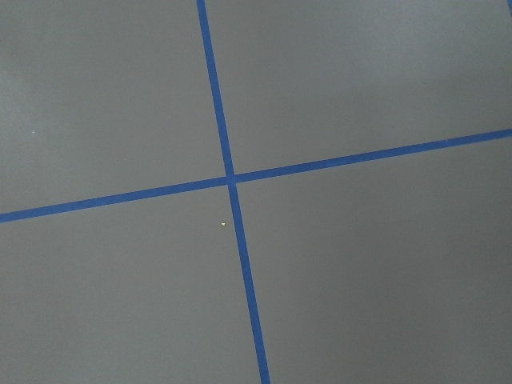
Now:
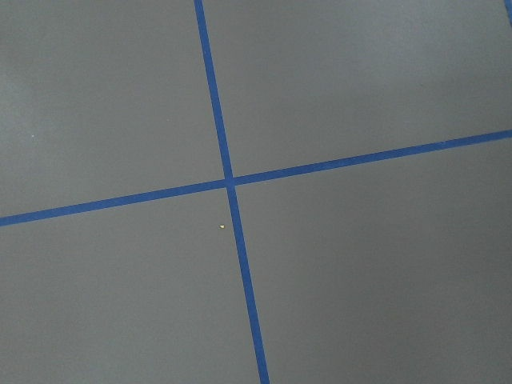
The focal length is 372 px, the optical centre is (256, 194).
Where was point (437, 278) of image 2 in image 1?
[438, 277]
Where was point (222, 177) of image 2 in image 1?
[224, 174]
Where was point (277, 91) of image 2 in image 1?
[279, 89]
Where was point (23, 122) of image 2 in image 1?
[24, 118]
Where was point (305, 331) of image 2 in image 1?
[305, 329]
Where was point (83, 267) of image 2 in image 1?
[84, 264]
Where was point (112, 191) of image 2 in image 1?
[113, 188]
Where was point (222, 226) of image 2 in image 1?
[223, 224]
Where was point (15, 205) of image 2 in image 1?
[15, 201]
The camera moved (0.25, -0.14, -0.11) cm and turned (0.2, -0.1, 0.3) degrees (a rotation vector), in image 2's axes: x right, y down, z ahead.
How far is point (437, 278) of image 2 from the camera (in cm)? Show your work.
Match in image 1: (438, 277)
Lens distortion: small
Without the rotation = (438, 277) rotated by (-0.2, 0.1, -0.3) degrees = (439, 277)
Shift in x = 439 − 437 = 2 px, too small to triangulate
Depth ≈ 43.7 cm
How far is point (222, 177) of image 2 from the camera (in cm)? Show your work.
Match in image 1: (224, 174)
Lens distortion: small
Without the rotation = (224, 174) rotated by (-0.2, 0.1, -0.3) degrees = (225, 175)
Shift in x = 225 − 222 = 3 px, too small to triangulate
Depth ≈ 44.2 cm
